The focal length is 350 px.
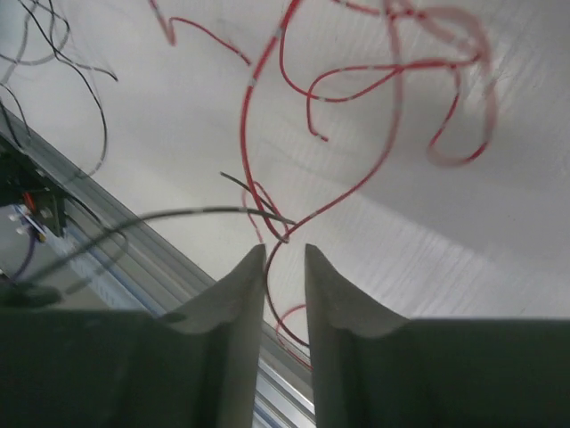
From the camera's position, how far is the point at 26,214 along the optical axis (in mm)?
490

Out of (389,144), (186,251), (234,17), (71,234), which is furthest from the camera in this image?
(71,234)

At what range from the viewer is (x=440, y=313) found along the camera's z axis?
0.579 ft

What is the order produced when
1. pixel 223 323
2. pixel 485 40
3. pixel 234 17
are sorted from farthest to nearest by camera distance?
pixel 234 17, pixel 485 40, pixel 223 323

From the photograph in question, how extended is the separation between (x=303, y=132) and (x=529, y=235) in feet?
0.38

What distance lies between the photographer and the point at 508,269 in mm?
151

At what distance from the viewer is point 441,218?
16.1cm

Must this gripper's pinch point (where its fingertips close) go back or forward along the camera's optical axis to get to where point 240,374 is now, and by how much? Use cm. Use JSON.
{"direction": "back", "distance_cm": 6.9}

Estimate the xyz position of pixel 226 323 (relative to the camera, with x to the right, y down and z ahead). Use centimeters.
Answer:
(-1.2, 2.1, 7.1)

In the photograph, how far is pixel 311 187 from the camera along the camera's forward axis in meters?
0.20

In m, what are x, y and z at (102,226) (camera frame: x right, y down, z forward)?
(-0.194, 0.008, 0.366)

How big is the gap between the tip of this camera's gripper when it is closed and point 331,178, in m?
0.06

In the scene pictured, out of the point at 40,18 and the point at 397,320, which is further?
the point at 40,18

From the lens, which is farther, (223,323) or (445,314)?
(445,314)

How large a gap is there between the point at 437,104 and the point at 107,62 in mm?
249

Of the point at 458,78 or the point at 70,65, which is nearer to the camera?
the point at 458,78

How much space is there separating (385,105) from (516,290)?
0.10 metres

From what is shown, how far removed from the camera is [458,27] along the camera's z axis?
13.4 centimetres

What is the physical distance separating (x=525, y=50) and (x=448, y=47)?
26 millimetres

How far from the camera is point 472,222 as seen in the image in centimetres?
15.4

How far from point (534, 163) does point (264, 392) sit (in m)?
0.26

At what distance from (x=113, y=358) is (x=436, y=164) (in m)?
0.15

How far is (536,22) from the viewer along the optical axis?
12.1 cm

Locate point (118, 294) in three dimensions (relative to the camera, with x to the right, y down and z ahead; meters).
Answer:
(-0.197, 0.089, 0.404)

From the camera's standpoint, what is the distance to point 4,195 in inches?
16.38

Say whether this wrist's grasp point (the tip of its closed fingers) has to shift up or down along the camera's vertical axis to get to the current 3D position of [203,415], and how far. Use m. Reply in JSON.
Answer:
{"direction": "down", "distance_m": 0.017}

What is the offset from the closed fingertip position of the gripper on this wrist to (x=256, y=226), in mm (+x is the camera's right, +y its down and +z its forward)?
(-18, -13, 83)
